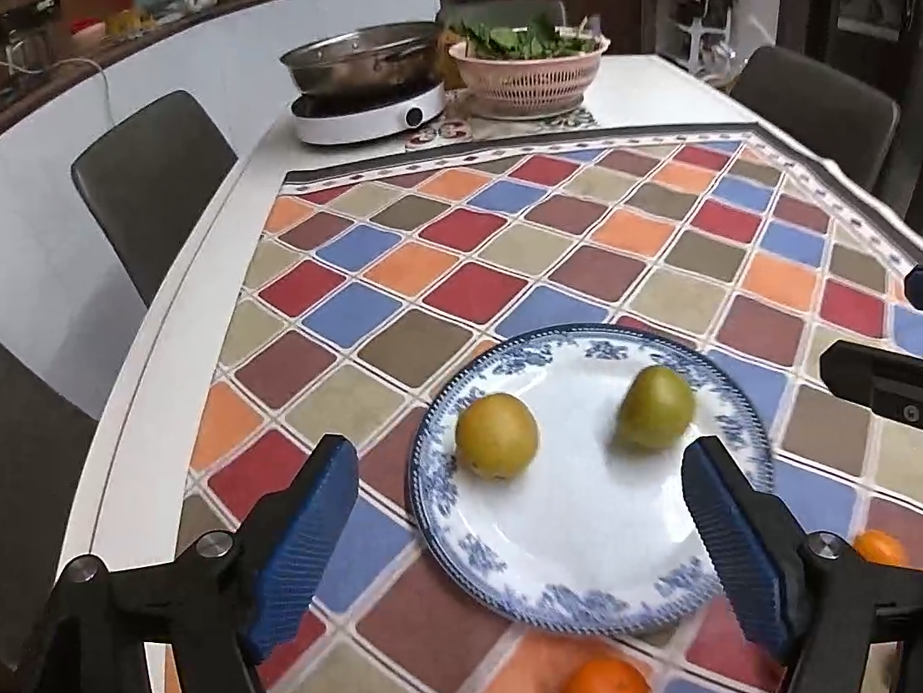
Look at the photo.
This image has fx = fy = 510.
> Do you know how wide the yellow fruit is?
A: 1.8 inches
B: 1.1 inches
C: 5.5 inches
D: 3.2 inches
A
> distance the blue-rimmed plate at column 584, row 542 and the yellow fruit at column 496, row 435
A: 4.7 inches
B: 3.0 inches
B
